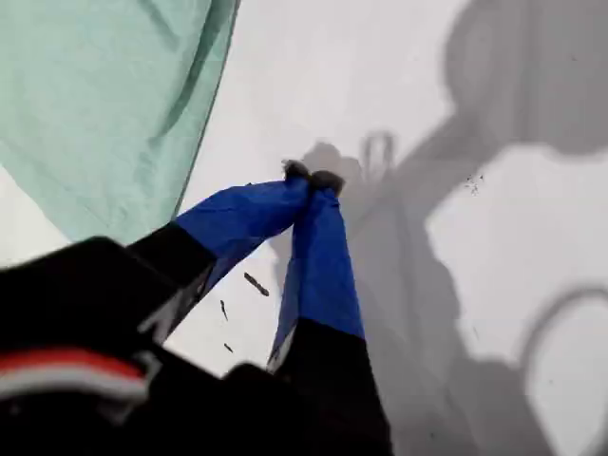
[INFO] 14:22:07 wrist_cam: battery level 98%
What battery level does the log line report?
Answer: The log line reports a battery level of 98%.
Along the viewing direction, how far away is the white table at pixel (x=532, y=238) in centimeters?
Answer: about 14.4 cm
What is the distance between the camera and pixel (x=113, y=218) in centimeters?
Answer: about 26.7 cm
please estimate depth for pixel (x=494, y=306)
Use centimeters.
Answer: about 15.5 cm
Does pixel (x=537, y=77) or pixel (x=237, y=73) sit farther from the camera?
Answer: pixel (x=237, y=73)
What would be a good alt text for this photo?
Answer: A black gripper with blue-wrapped fingers hovers over a white surface beside a pale green cloth.
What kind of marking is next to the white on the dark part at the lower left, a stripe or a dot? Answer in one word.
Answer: Stripe
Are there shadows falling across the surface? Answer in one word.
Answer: Yes
